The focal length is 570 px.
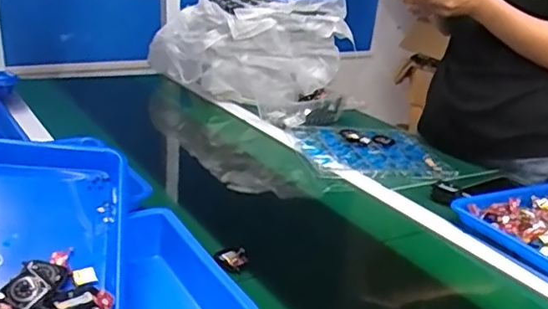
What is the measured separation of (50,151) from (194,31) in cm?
78.8

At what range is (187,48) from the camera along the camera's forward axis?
1.300m

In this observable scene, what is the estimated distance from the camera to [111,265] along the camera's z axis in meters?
0.584

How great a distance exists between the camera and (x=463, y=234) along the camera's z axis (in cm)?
77.9

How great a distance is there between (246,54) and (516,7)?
0.575m

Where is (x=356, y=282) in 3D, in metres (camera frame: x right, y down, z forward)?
(0.223, 0.345, 1.499)

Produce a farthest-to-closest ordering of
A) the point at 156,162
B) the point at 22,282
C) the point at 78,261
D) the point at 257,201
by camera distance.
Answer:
1. the point at 156,162
2. the point at 257,201
3. the point at 78,261
4. the point at 22,282

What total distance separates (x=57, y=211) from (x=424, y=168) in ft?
2.091

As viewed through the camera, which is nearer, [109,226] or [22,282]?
[22,282]

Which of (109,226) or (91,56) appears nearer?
(109,226)

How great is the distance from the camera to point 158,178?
164.2cm

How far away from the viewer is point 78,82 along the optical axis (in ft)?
4.727

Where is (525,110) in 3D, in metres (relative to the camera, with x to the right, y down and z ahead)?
(0.473, -0.083, 1.048)

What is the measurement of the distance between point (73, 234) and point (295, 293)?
102.5 cm

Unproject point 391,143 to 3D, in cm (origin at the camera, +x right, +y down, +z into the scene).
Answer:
(23.4, -2.1, 112.1)

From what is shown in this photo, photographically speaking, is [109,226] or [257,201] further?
[257,201]

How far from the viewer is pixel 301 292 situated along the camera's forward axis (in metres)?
1.535

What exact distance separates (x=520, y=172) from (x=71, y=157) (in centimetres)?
76.8

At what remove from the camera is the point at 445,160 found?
106.1cm

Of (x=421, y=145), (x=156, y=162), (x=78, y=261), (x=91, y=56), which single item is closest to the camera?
(x=78, y=261)

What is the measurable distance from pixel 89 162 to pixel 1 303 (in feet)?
0.729

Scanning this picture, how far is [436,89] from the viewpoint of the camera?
1177mm

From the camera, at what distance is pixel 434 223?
2.668 ft
